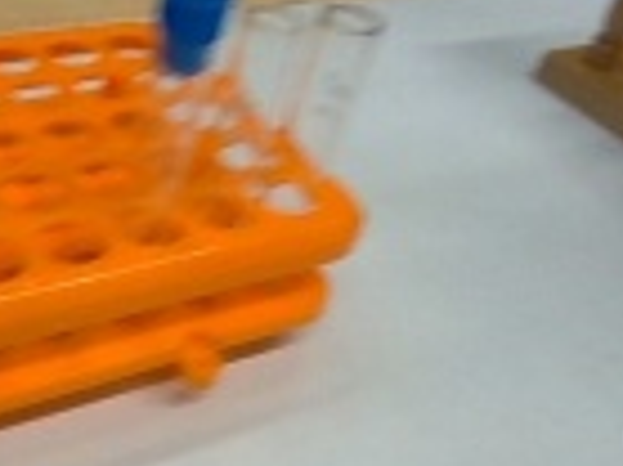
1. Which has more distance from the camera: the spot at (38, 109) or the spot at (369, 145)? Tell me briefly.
The spot at (369, 145), I'd say.
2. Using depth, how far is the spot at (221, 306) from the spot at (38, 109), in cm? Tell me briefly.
Straight line: 8.1 cm.
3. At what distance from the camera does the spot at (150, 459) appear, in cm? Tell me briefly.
It's 25.3 cm away.
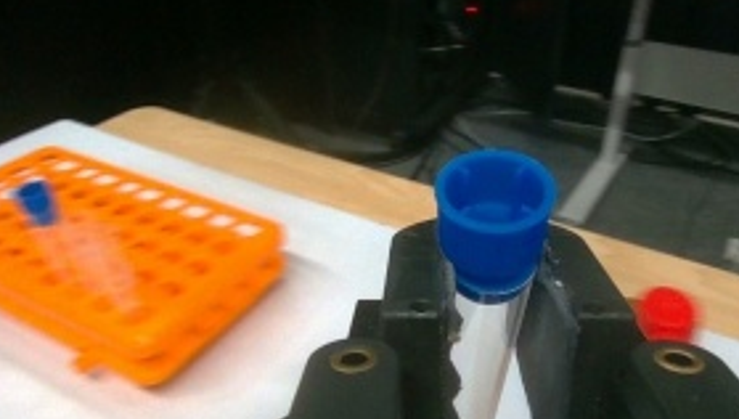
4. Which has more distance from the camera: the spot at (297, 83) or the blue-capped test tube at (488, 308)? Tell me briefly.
The spot at (297, 83), I'd say.
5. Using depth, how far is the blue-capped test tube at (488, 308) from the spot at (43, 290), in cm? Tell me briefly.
Straight line: 33.1 cm.
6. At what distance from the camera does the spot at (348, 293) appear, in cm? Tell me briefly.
It's 39.5 cm away.
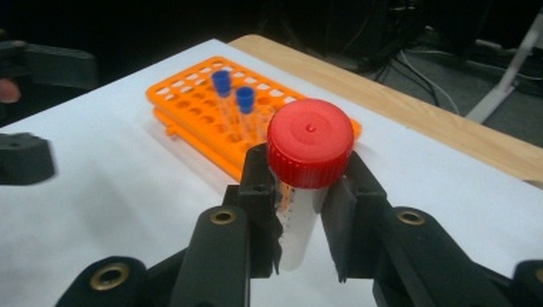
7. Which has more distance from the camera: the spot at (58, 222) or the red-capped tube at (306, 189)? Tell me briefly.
The spot at (58, 222), I'd say.
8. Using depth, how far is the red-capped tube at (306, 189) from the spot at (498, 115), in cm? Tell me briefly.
Straight line: 165.4 cm.
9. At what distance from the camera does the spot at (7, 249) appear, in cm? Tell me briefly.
It's 28.5 cm away.
